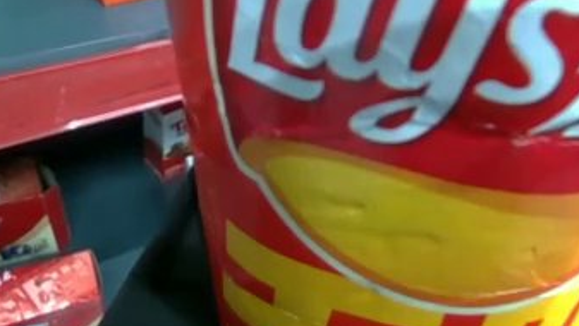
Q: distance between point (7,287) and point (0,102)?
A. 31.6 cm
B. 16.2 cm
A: A.
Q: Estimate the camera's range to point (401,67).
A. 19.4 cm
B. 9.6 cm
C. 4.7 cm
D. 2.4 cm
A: C.
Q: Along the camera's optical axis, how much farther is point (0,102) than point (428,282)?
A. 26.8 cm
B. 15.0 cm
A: A.
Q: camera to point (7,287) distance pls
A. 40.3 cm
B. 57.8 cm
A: B.
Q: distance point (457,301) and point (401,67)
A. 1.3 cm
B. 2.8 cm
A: B.
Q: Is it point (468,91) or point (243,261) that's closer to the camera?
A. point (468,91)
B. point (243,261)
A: A.
